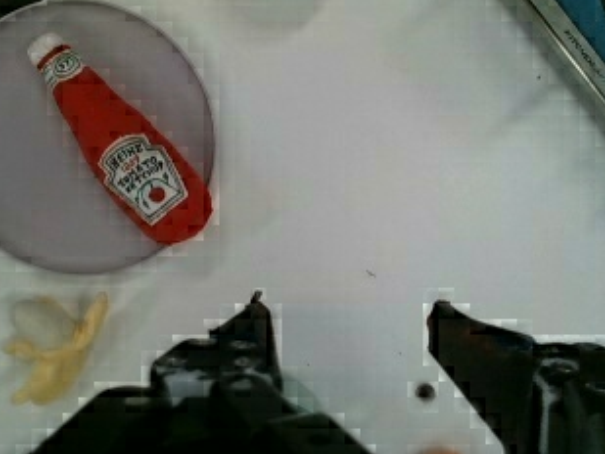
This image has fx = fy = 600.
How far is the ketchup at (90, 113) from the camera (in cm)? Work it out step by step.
Physical size ≈ 20.4 cm
Edge pixels: (30, 47), (197, 232)
Apparent size = √((197 - 30)² + (232 - 47)²) = 249 px
Distance = focal length × physical size / apparent size = 600 × 20.4 / 249 = 49.2 cm
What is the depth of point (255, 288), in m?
0.542
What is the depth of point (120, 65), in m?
0.529
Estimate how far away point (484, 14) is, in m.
0.536
